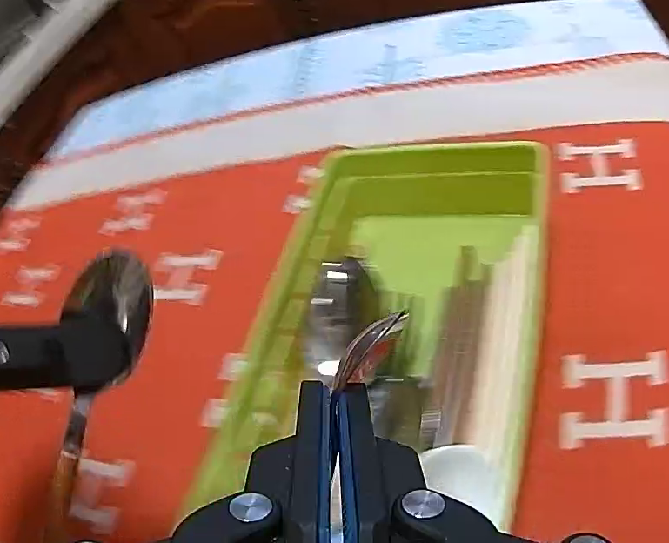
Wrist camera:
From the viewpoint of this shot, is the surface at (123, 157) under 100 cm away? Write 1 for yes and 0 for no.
1
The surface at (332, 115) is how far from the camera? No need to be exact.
42 cm
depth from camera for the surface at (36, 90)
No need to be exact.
68 cm
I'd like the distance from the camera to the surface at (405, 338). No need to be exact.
27 cm
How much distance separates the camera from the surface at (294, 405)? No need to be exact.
26 cm
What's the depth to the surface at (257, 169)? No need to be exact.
41 cm
